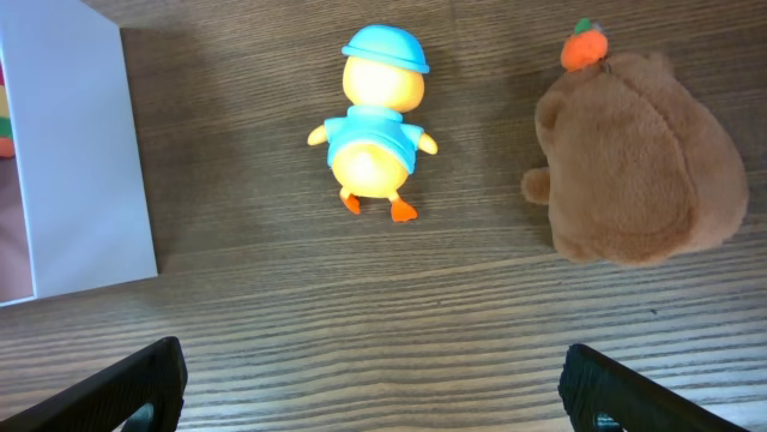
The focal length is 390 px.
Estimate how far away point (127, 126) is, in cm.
27.9
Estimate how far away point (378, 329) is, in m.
0.26
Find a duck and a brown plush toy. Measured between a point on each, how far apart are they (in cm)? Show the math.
Duck: pixel (374, 142), depth ≈ 21.8 cm
Brown plush toy: pixel (640, 186), depth ≈ 17.2 cm
Difference in the image plane ≈ 12.3 cm
Depth difference = 21.8 - 17.2 = 4.6 cm
Straight-line distance = √(difference in the image plane² + depth difference²) = √(12.3² + 4.6²) = 13.1 cm
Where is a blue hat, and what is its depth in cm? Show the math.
Position in the image: (385, 43)
Opposite edges: (353, 37), (424, 54)
Apparent span = √((424 - 353)² + (54 - 37)²) = 73 px
Physical span ≈ 4.3 cm
Distance = focal length × physical span / apparent span = 390 × 4.3 / 73 = 23.0 cm
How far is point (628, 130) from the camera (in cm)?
17.4
